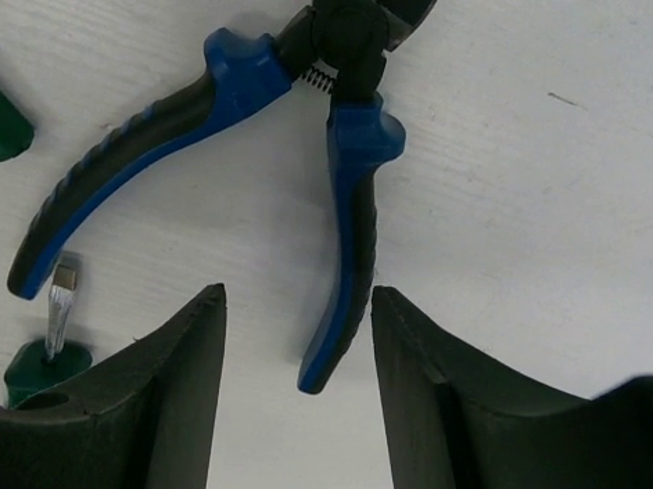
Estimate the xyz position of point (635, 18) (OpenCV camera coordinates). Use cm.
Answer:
(8.1, -5.9, 14.2)

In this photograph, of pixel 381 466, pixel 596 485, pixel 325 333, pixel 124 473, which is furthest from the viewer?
pixel 381 466

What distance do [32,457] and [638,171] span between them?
17.6 cm

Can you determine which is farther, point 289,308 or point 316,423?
point 316,423

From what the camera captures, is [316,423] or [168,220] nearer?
[168,220]

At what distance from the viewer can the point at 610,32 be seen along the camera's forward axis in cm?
14.3

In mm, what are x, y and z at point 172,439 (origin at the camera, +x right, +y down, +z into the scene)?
(-26, 33, 91)

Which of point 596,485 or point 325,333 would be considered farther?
point 325,333

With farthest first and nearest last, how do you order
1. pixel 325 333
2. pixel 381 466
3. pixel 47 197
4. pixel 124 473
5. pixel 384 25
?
pixel 381 466 → pixel 325 333 → pixel 47 197 → pixel 384 25 → pixel 124 473

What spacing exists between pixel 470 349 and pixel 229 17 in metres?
0.097

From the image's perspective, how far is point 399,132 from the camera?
138mm

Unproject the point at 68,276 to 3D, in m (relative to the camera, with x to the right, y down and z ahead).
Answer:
(-0.083, 0.010, 0.171)

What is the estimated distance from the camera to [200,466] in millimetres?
116

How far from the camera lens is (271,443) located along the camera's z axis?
0.234 meters

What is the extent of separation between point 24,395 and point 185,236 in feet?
0.251

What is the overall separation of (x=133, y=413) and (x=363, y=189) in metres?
0.088

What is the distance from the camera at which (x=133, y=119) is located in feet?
0.444

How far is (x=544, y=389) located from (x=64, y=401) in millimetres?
67

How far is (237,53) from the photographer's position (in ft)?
0.400

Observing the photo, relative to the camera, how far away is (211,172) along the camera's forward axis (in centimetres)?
15.8

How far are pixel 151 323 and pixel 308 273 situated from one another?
0.059 metres

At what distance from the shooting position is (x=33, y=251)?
0.151 metres

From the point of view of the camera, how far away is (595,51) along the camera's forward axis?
0.146 m
